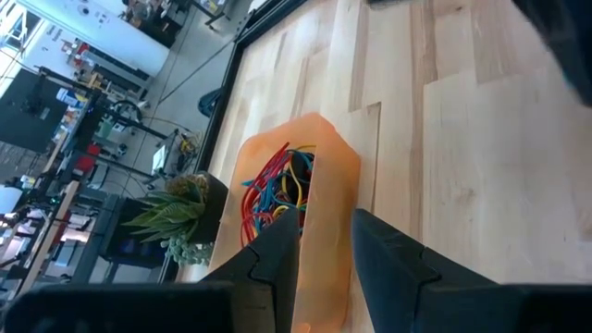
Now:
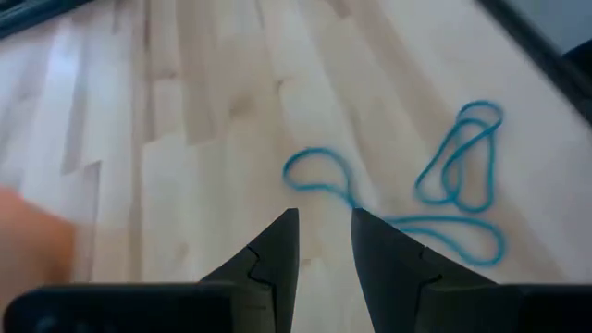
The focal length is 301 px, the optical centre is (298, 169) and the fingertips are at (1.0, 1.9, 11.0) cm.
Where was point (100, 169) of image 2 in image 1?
[380, 109]
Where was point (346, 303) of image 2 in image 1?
out of view
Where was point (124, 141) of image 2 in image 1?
[404, 82]
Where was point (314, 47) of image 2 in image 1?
out of view
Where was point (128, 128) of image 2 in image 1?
[408, 69]
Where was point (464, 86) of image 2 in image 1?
out of view
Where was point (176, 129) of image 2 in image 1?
[462, 68]
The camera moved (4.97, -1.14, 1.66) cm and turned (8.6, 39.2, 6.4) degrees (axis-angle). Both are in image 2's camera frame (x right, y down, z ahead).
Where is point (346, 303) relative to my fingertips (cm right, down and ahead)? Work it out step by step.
In image 1: out of view, so can't triangulate
Estimated depth ≈ 17.7 cm
Right of the camera = (x − centre x) × depth ÷ focal length = (346 − 298) × 17.7 ÷ 301 = 2.8 cm
Down from the camera = (y − centre y) × depth ÷ focal length = (303 − 169) × 17.7 ÷ 301 = 7.9 cm
From the fingertips = (right, down, depth) − fingertips = (2.8, 7.9, 17.7) − (1.0, 1.9, 11.0) = (1.8, 6.0, 6.7) cm
Would closing now pinch that exact spot? no
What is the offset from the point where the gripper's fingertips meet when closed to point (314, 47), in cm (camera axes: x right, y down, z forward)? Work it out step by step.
In image 1: out of view, so can't triangulate
Estimated depth ≈ 27.3 cm
Right of the camera = (x − centre x) × depth ÷ focal length = (314 − 298) × 27.3 ÷ 301 = 1.5 cm
Down from the camera = (y − centre y) × depth ÷ focal length = (47 − 169) × 27.3 ÷ 301 = -11.1 cm
From the fingertips = (right, down, depth) − fingertips = (1.5, -11.1, 27.3) − (1.0, 1.9, 11.0) = (0.5, -13.0, 16.3) cm
Would closing now pinch that exact spot? no
